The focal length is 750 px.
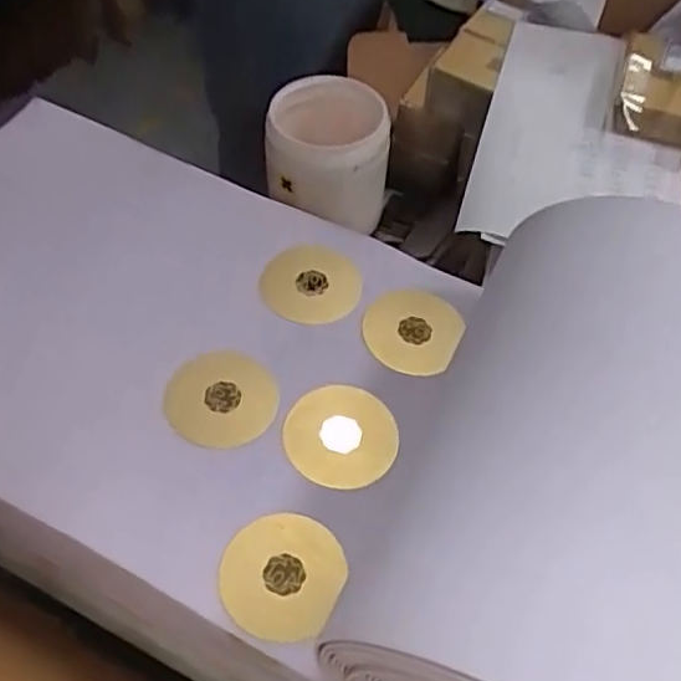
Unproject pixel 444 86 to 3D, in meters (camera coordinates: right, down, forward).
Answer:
(0.082, -0.200, 0.603)

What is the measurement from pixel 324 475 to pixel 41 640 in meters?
0.20

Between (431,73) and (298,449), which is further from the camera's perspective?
(431,73)

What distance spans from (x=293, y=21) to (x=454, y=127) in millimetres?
366

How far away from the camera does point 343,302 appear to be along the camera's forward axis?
0.45 meters

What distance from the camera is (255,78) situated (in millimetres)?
986

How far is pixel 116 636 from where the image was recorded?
1.404ft

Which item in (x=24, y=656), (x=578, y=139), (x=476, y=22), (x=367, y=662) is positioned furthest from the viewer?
(x=476, y=22)

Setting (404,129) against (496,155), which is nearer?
(496,155)

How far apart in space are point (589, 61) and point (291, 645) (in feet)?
1.58

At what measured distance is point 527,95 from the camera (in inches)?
23.25

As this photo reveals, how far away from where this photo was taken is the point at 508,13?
65.4cm

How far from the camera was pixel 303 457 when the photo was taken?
1.264ft

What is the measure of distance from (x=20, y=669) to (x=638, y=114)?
1.755 feet

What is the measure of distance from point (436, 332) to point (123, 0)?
5.442 feet

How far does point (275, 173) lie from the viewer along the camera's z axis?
589 millimetres

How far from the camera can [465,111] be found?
0.61m

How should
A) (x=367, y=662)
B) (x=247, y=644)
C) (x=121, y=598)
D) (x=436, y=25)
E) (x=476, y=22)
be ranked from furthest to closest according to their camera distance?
(x=436, y=25)
(x=476, y=22)
(x=121, y=598)
(x=247, y=644)
(x=367, y=662)

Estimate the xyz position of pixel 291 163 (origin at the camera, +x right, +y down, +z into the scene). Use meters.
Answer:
(-0.037, -0.134, 0.572)

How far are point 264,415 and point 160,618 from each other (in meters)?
0.11

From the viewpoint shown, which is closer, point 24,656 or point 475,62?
point 24,656

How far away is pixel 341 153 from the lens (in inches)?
21.60

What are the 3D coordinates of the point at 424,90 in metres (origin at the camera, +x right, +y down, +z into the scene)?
(0.068, -0.203, 0.621)
